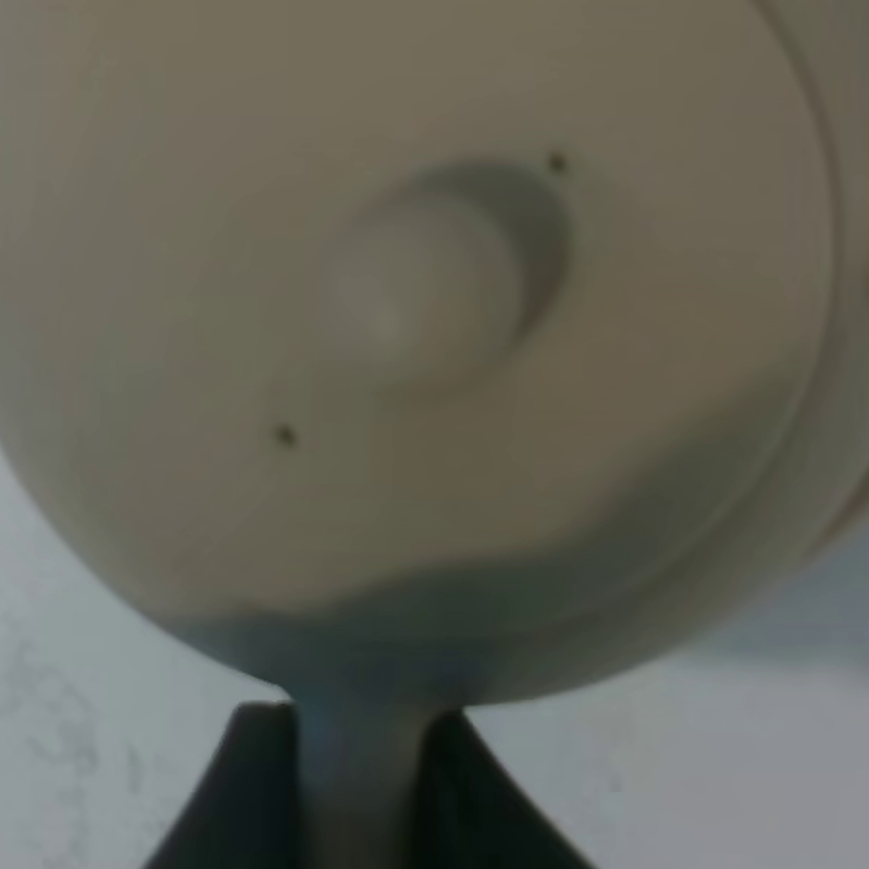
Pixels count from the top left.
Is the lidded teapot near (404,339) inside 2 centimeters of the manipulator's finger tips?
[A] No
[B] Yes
[A] No
